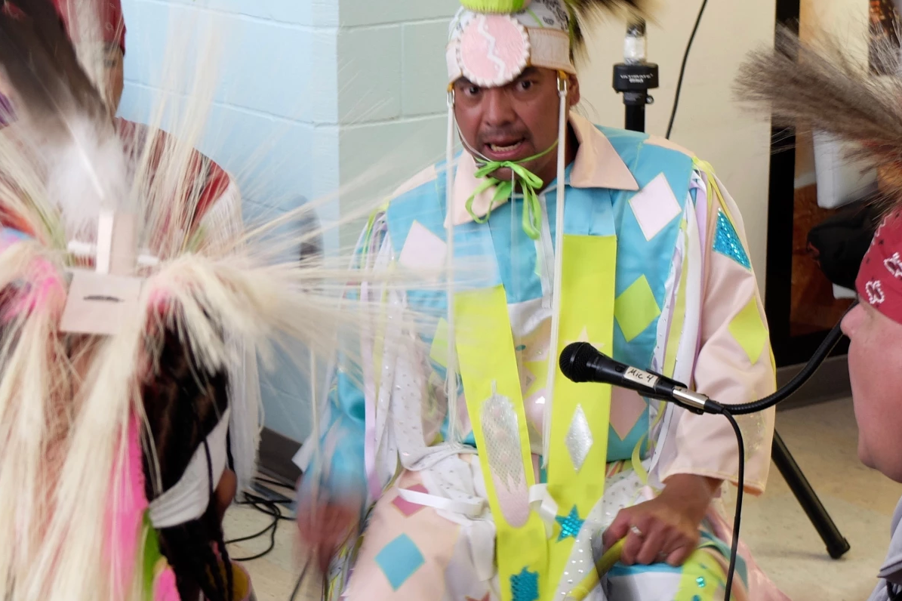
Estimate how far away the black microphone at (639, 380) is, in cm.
155.4
